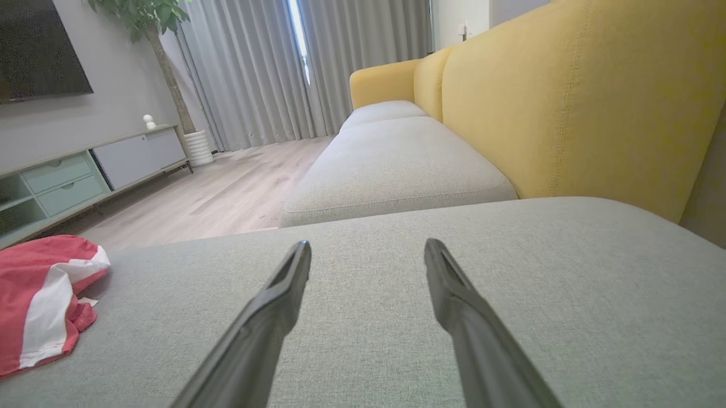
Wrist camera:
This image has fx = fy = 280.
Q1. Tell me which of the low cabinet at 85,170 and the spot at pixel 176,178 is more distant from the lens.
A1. Looks like the spot at pixel 176,178.

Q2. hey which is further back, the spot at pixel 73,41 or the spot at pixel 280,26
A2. The spot at pixel 280,26 is the farther one.

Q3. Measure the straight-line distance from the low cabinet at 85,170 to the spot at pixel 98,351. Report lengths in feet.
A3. Just about 7.5 ft.

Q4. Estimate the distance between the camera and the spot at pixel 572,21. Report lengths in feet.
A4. The spot at pixel 572,21 sits about 1.5 ft away.

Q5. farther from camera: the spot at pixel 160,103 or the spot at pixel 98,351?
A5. The spot at pixel 160,103 is deeper.

